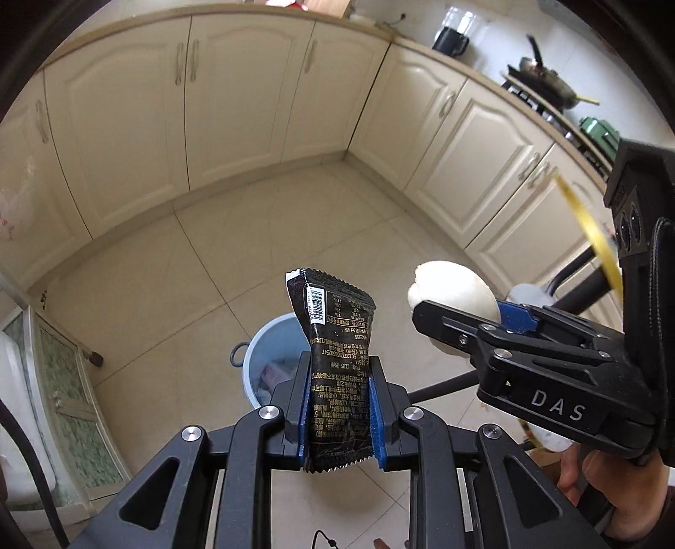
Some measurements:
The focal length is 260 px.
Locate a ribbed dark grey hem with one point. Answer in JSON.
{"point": null}
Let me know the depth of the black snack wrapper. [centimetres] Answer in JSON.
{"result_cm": 10.8}
